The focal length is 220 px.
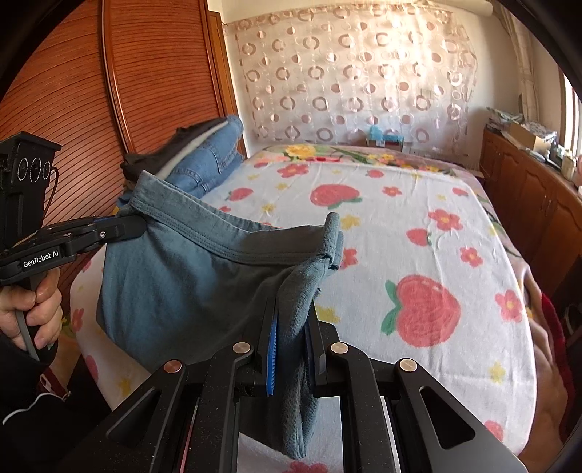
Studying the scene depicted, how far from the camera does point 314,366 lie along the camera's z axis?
0.239 ft

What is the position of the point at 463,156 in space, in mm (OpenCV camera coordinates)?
(1485, -829, 1464)

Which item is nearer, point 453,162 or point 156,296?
point 156,296

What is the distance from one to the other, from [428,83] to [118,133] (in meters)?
2.048

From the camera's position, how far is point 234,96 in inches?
73.36

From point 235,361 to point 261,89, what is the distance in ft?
7.681

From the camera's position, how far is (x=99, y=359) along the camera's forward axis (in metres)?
0.186

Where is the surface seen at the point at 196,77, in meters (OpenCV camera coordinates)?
(-0.489, -0.964, 0.953)

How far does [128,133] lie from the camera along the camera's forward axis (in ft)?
2.378

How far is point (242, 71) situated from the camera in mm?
1711

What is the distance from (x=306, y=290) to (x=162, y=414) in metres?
0.082

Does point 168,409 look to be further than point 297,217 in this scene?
No

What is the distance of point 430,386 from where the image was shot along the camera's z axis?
0.055 m

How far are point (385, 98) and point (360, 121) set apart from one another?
316 mm

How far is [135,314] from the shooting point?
0.144 m

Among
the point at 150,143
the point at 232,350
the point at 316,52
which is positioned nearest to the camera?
the point at 232,350

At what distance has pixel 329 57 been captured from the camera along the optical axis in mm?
1415
